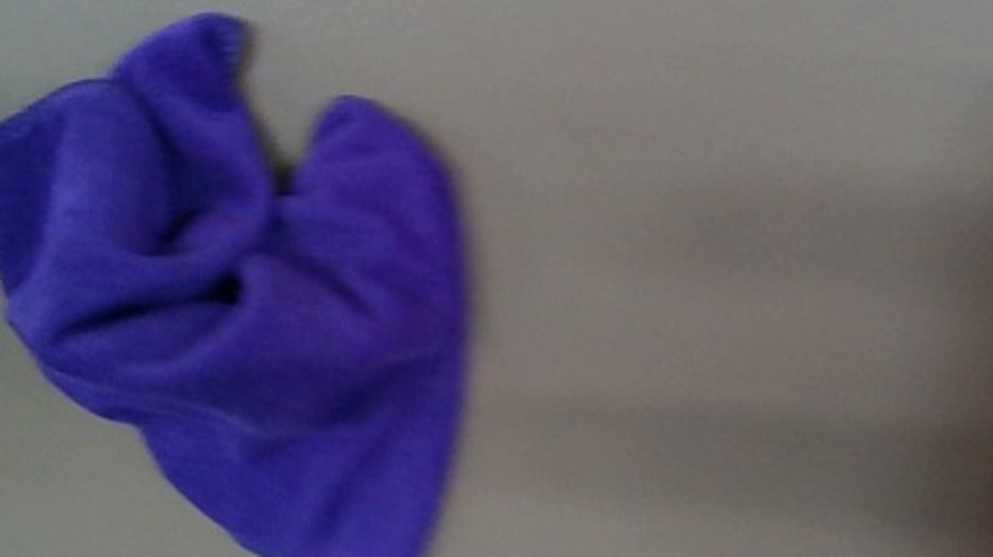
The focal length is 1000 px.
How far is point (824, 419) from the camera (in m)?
0.36
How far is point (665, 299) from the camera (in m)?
0.35
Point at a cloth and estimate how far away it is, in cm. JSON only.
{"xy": [239, 314], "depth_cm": 28.9}
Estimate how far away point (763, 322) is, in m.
0.35
